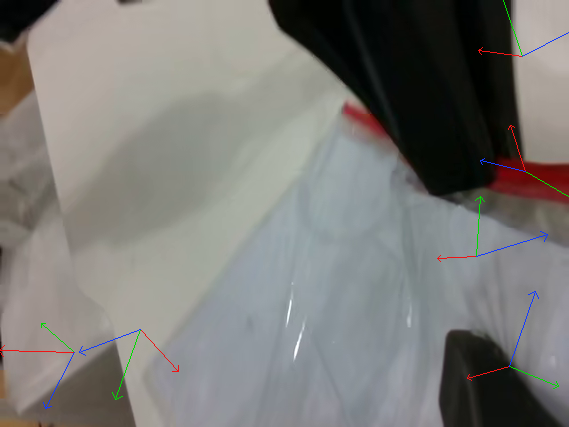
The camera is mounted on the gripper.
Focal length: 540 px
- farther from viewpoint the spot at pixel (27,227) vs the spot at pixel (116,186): spot at pixel (27,227)
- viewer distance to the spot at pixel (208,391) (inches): 14
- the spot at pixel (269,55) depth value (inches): 17
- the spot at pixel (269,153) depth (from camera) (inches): 16
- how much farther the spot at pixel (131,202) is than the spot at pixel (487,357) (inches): 14
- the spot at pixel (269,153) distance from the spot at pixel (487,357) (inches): 12
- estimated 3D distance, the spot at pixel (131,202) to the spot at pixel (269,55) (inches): 7
